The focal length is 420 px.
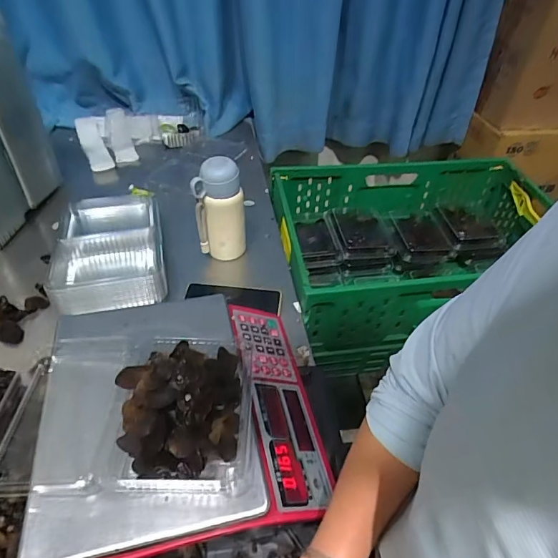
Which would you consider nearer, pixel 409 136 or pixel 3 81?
pixel 3 81

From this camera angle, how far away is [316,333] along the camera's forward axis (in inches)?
31.04

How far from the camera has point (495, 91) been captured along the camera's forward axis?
120.7 cm

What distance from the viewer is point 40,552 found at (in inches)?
14.27

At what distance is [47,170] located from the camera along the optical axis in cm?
95.4

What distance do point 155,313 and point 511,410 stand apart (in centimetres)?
44.5

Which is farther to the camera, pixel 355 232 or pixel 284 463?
pixel 355 232

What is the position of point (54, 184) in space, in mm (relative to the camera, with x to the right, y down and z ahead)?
(-516, -217, 972)

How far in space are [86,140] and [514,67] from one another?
118.0 centimetres

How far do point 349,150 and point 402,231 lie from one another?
0.524 m

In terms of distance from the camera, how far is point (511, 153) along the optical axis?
4.110 ft

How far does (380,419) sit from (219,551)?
0.778 ft

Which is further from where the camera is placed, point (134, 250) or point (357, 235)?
point (357, 235)

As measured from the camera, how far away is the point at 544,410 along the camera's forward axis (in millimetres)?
220

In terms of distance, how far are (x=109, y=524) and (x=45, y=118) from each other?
126.6cm

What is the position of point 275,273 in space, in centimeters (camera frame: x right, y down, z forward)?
(-0.8, -1.1, 85.5)

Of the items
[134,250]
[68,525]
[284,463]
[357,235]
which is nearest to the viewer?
[68,525]

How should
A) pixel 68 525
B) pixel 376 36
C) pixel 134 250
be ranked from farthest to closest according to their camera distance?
1. pixel 376 36
2. pixel 134 250
3. pixel 68 525

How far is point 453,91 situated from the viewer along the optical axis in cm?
124.9

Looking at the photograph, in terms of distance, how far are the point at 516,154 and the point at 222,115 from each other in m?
0.877

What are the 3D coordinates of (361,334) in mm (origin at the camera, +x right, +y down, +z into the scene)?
(156, 105, 802)

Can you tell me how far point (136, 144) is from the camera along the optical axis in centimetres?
114.8

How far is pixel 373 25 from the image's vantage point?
1.088 m
